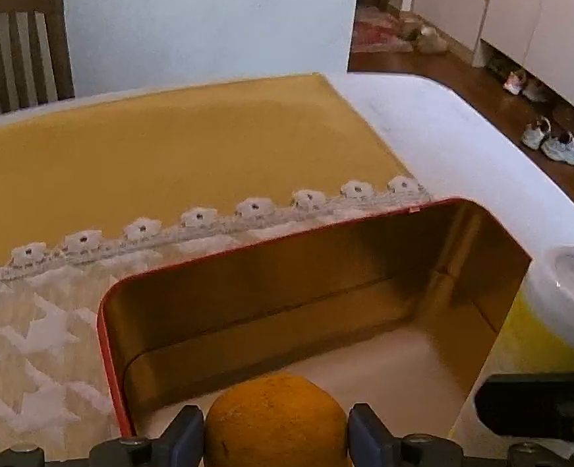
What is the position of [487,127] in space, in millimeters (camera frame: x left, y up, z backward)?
(-183, 101, -419)

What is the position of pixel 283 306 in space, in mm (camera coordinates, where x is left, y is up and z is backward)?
(2, -35, -233)

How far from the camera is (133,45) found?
1.019m

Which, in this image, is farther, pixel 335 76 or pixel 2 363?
pixel 335 76

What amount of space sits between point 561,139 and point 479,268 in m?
1.931

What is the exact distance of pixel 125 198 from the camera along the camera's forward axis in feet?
1.003

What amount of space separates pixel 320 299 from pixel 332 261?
2.5 cm

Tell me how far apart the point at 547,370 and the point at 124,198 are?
26.4cm

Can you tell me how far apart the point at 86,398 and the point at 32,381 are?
3.1 cm

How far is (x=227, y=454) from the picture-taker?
0.139 metres

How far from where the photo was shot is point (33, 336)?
0.226 meters

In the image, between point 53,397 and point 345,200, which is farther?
point 345,200

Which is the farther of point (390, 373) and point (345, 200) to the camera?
point (345, 200)

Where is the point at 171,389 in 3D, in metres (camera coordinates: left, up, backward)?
(0.054, -0.071, -0.214)

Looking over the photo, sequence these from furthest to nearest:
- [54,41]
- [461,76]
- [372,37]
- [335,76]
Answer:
[372,37] → [461,76] → [54,41] → [335,76]

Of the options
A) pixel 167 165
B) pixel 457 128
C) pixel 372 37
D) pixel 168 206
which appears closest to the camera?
pixel 168 206

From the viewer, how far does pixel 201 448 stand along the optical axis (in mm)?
138

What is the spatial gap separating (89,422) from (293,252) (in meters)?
0.119

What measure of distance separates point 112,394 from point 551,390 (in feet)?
0.425

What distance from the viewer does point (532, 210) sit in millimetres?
338

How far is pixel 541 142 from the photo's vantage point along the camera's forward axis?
182.8cm

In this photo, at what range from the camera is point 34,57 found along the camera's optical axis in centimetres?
82.1

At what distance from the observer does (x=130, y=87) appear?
1.082 m
